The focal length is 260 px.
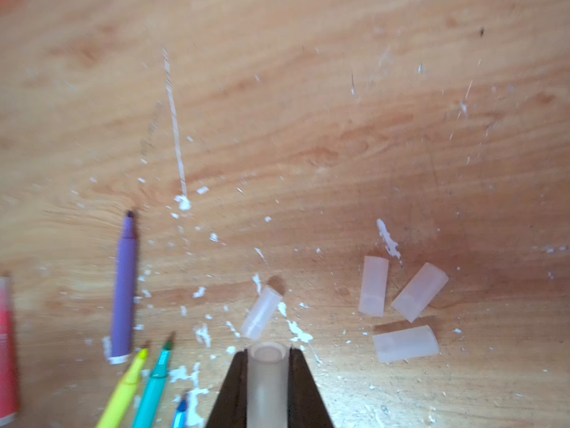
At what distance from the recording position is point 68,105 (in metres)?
0.305

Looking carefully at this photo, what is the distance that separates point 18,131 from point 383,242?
0.450m

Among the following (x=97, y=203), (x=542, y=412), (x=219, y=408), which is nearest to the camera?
(x=219, y=408)

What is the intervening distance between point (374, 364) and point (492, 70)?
0.702 feet

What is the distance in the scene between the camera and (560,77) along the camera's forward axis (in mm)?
191

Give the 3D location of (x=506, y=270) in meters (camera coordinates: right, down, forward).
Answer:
(0.139, 0.033, 0.175)

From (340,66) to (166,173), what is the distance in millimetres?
184

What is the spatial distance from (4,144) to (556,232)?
563 mm

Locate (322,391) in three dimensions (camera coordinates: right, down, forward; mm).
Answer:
(25, 115, 184)

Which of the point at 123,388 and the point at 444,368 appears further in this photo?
the point at 123,388

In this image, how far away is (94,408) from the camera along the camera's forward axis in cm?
21.9

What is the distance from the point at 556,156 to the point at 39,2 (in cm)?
62.3

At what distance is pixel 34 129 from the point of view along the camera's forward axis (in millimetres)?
311

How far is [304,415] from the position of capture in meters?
0.067

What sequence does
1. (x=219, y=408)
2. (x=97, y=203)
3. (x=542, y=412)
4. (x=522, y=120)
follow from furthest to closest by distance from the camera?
1. (x=97, y=203)
2. (x=522, y=120)
3. (x=542, y=412)
4. (x=219, y=408)

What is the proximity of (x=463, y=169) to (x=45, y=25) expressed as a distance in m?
0.536

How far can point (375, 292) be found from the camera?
0.586 feet

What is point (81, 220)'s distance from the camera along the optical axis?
0.866ft

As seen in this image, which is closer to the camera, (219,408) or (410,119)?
(219,408)

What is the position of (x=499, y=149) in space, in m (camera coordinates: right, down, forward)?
(0.147, -0.041, 0.190)

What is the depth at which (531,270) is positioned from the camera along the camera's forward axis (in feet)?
0.566

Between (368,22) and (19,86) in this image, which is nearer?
(368,22)

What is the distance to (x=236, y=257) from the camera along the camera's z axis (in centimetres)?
21.7
